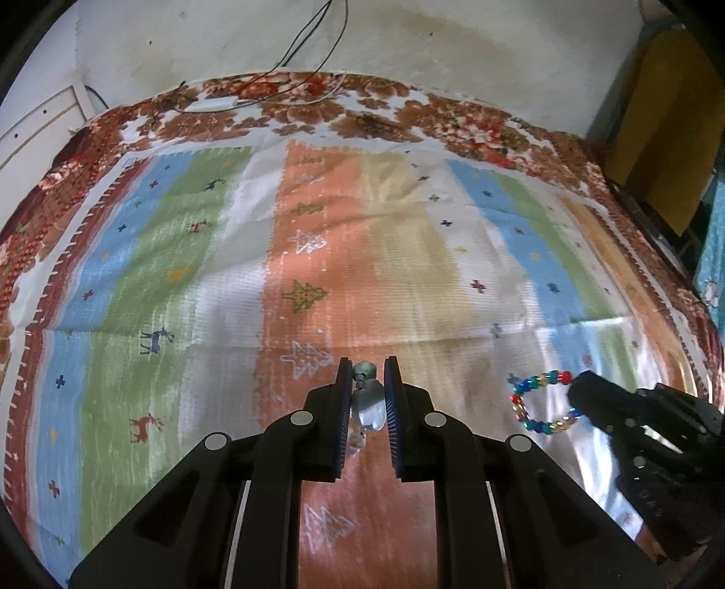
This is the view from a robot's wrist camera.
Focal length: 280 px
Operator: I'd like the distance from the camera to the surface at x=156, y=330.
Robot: 7.9 inches
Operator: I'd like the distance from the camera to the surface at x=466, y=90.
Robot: 27.4 inches
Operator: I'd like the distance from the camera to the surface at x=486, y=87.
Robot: 26.8 inches
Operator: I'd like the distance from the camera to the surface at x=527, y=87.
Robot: 25.9 inches
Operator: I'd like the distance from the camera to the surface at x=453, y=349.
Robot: 9.8 inches
